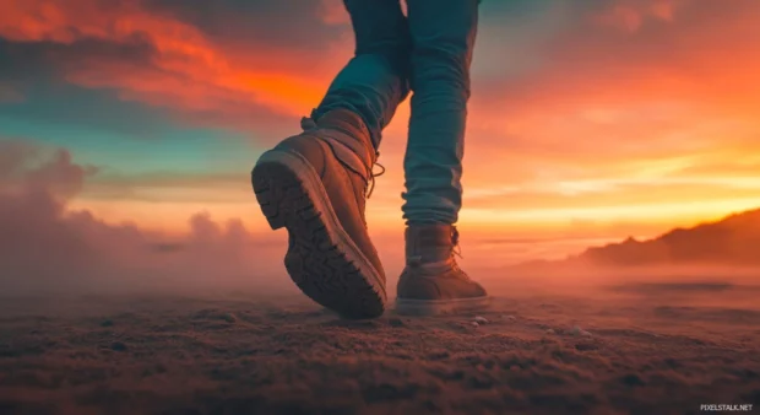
Measure the width of the tan boot at 325,213 from the image. [centimeters] Just the number.
Answer: 12.3
Estimate the camera's range to the tan boot at 325,213. [centimeters] Just the number.
Answer: 91.3
Find the distance between the boot heel at 270,193 and the camera. [centimeters] Just the number.
Answer: 88.7
So how far is the boot heel at 270,193 from the tan boot at 325,213? [centimeters] Just the number.
Answer: 7.4
